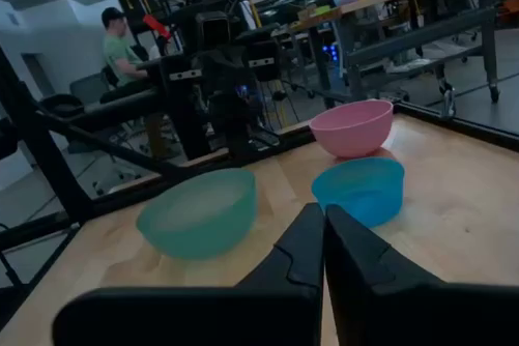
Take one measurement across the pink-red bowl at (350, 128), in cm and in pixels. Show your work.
True size ≈ 12.6 cm
Edge pixels: (315, 137), (390, 123)
Size in pixels = √((390 - 315)² + (137 - 123)²) = 76 px
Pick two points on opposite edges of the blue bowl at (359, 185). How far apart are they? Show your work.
True size ≈ 11.2 cm
Edge pixels: (312, 192), (402, 192)
Size in pixels = 402 - 312 = 90 px
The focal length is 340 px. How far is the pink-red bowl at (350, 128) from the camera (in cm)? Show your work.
Depth = focal length × true size / size in pixels = 340 × 12.6 / 76 = 56.4 cm
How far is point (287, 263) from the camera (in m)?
0.068
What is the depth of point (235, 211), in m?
0.412
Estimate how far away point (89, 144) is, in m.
0.664
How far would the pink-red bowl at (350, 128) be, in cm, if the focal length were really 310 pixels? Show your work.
Depth = focal length × true size / size in pixels = 310 × 12.6 / 76 = 51.4 cm
